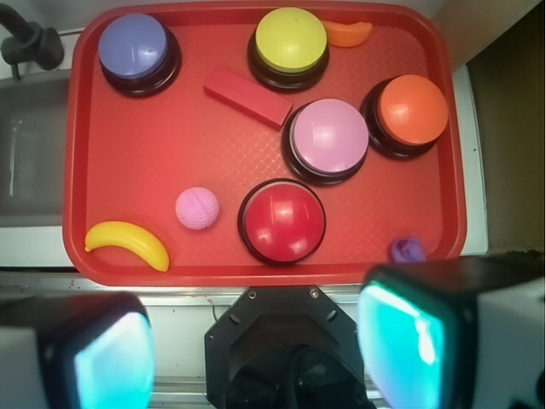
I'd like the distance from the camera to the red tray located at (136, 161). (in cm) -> 28.2 centimetres
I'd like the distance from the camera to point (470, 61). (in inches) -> 11.8 inches
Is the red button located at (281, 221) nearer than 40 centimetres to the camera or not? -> yes
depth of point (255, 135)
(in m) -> 0.286 metres
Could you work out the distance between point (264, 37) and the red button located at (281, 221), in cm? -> 17.5 centimetres
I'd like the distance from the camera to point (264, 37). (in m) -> 0.262 metres
